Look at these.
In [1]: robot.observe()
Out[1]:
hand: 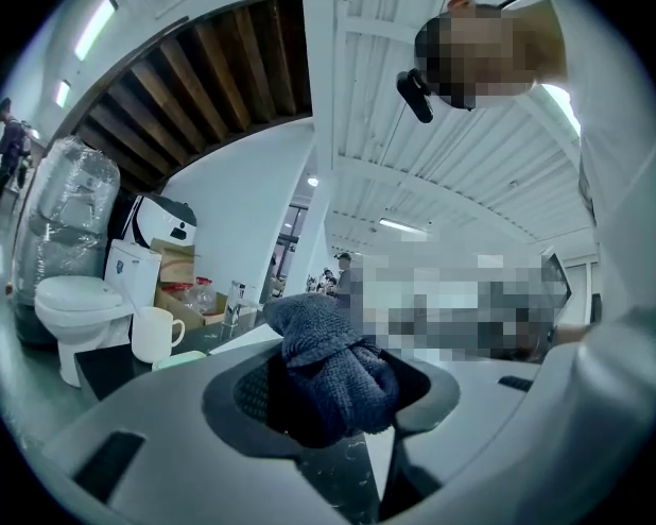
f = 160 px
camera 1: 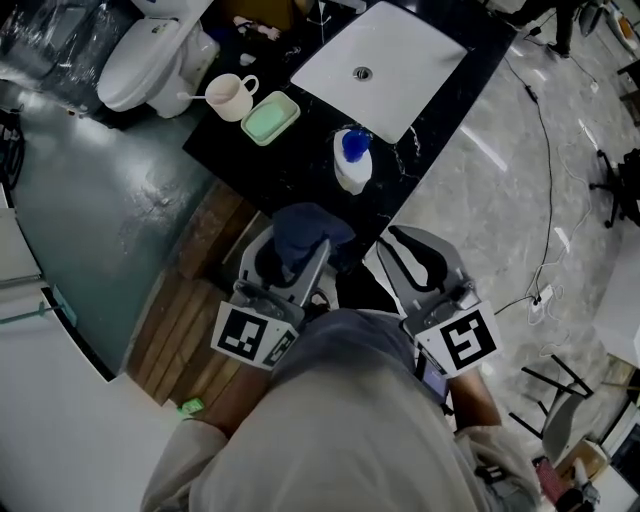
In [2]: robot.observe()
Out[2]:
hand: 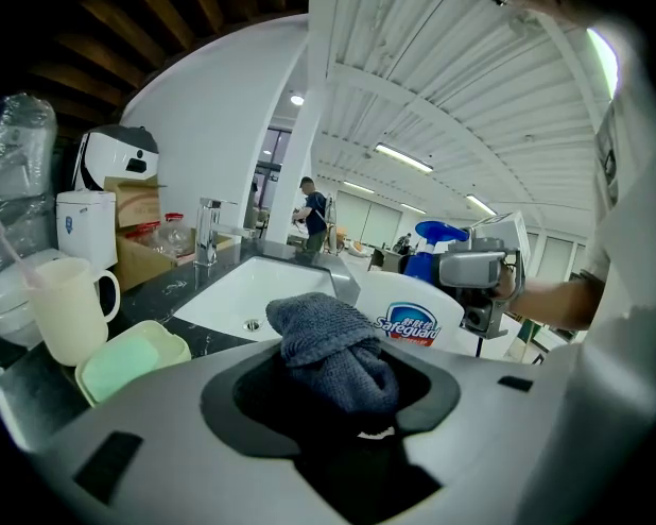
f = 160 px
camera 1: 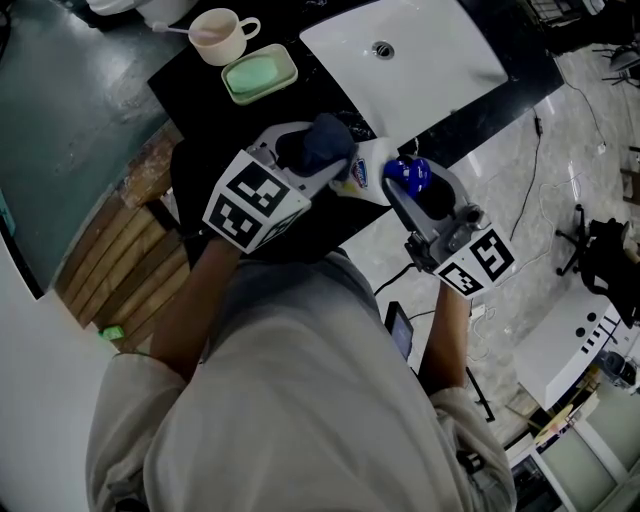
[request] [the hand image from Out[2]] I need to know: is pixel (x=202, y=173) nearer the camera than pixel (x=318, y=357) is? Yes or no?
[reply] no
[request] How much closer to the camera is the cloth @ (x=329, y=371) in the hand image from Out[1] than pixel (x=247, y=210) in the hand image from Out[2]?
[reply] 1.52 meters
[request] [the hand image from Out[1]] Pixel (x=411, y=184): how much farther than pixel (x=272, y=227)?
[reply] around 0.67 meters
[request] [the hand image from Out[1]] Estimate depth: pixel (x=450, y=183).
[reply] around 1.86 meters
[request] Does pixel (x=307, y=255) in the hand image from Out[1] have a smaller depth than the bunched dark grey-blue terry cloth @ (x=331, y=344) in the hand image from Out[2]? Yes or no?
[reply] no
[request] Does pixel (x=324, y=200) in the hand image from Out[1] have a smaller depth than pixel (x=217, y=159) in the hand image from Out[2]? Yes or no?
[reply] no
